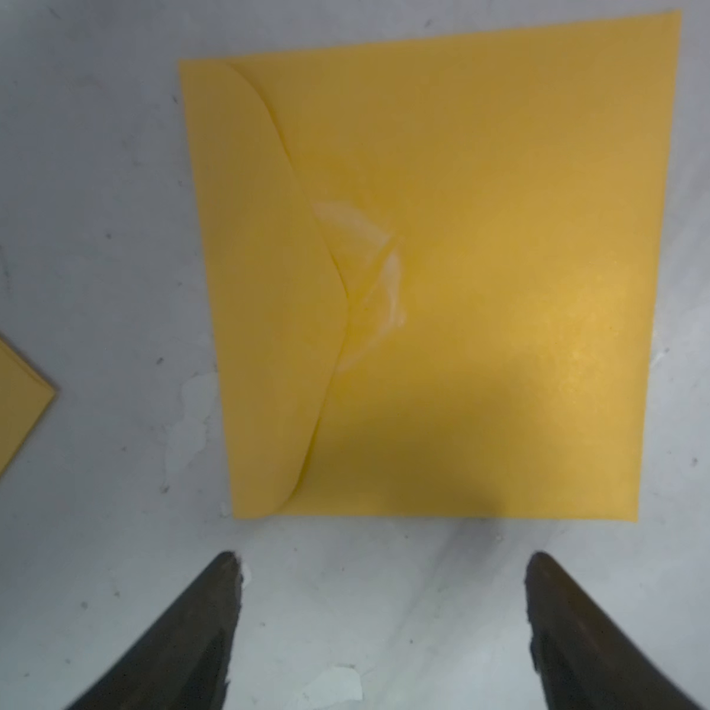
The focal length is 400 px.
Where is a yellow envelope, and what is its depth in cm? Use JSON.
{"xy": [429, 186], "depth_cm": 9.4}
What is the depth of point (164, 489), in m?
0.118
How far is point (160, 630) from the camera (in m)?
0.070
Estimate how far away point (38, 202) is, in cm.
10.4
